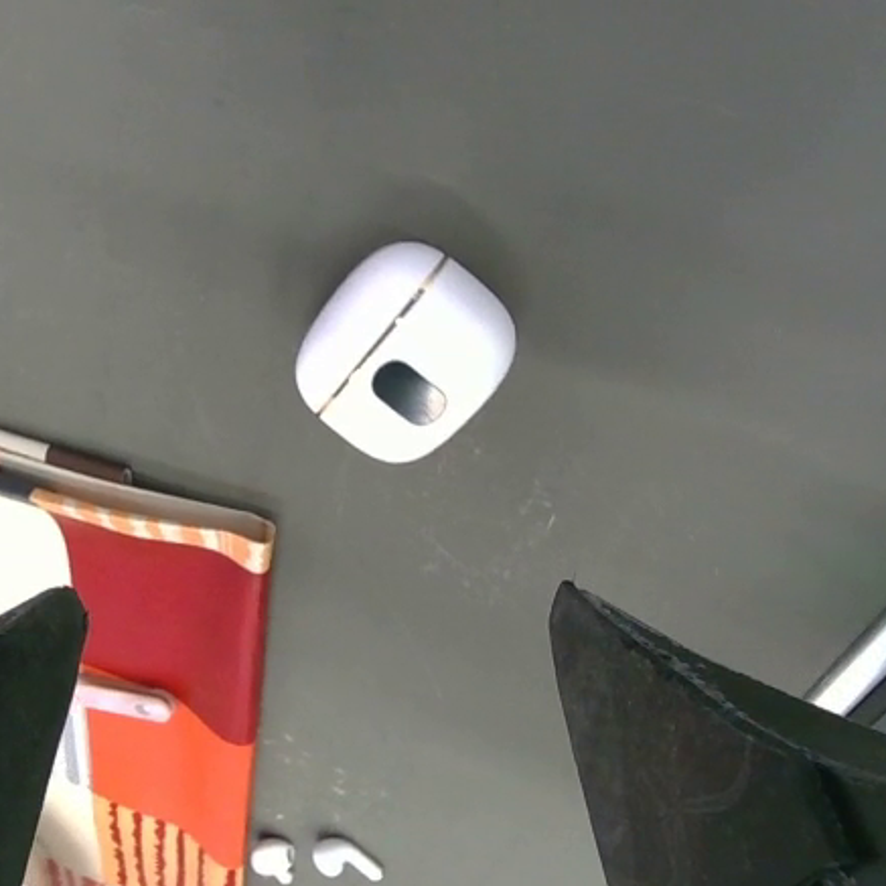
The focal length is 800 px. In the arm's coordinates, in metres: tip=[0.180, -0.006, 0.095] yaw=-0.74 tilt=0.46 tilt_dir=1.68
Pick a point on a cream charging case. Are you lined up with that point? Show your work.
Cream charging case: pixel (406, 353)
Spot straight below the gripper: (409, 445)
Error right in the picture ≈ -0.001 m
Error up in the picture ≈ 0.025 m
Picture right, in the arm's axes = (cos(yaw), sin(yaw)) = (cos(-0.74), sin(-0.74)) = (0.738, -0.674)
Picture up, in the arm's axes = (-sin(yaw), cos(yaw)) = (0.674, 0.738)
Move = error right × picture right + error up × picture up = -0.001 × (0.738, -0.674) + 0.025 × (0.674, 0.738) = (0.016, 0.019) m
New position = tip + move = (0.180, -0.006) + (0.016, 0.019) = (0.196, 0.013) m
Length of the move = √(0.016² + 0.019²) = 0.025 m
Lined up (within 0.02 m)? 0.025 ≥ 0.02, so no
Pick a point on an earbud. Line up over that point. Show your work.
Earbud: pixel (333, 852)
Spot straight below the gripper: (409, 445)
Error right in the picture ≈ -0.026 m
Error up in the picture ≈ -0.218 m
Picture right, in the arm's axes = (cos(yaw), sin(yaw)) = (cos(-0.74), sin(-0.74)) = (0.738, -0.674)
Picture up, in the arm's axes = (-sin(yaw), cos(yaw)) = (0.674, 0.738)
Move = error right × picture right + error up × picture up = -0.026 × (0.738, -0.674) + (-0.218) × (0.674, 0.738) = (-0.166, -0.143) m
New position = tip + move = (0.180, -0.006) + (-0.166, -0.143) = (0.014, -0.149) m
Length of the move = √((-0.166)² + (-0.143)²) = 0.219 m
Lined up already (within 0.02 m)? 0.219 ≥ 0.02, so no
